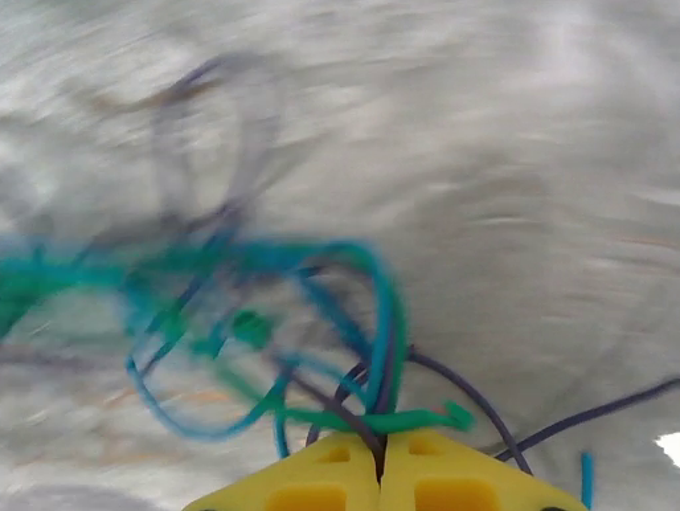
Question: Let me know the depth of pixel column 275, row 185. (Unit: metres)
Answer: 0.119 m

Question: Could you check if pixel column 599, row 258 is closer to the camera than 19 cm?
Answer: yes

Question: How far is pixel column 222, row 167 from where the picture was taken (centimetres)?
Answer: 12.2 cm

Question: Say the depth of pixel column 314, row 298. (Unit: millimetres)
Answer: 118 mm

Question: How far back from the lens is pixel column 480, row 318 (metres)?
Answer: 0.109 m

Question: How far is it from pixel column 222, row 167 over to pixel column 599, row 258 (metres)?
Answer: 0.085 m

